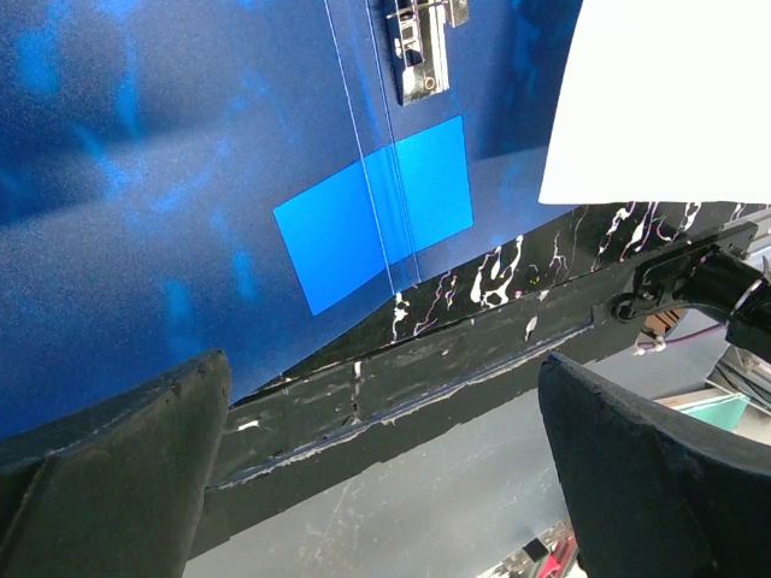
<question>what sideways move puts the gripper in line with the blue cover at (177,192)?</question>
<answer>Measured sideways from the fingers, the position of the blue cover at (177,192) is 87 millimeters to the left.</answer>
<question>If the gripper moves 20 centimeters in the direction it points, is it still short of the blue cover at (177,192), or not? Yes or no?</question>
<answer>No.</answer>
